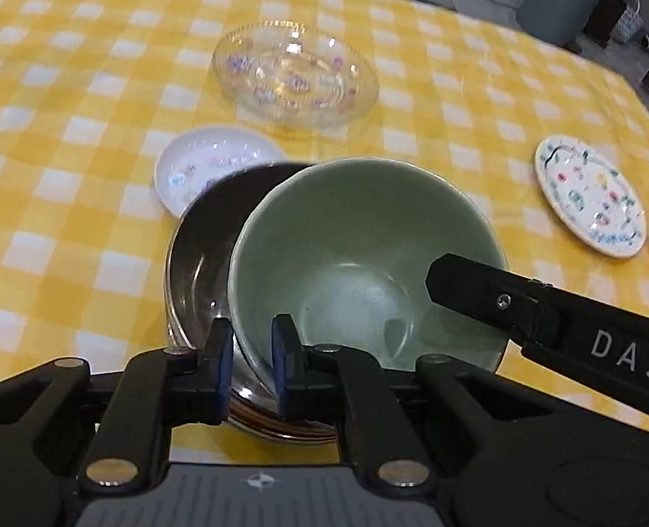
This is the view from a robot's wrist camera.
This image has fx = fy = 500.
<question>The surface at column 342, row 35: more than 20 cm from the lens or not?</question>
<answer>Yes.</answer>
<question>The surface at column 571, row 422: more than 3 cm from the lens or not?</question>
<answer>Yes.</answer>
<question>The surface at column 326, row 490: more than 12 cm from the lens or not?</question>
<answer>No.</answer>
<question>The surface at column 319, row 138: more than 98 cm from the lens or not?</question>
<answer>No.</answer>
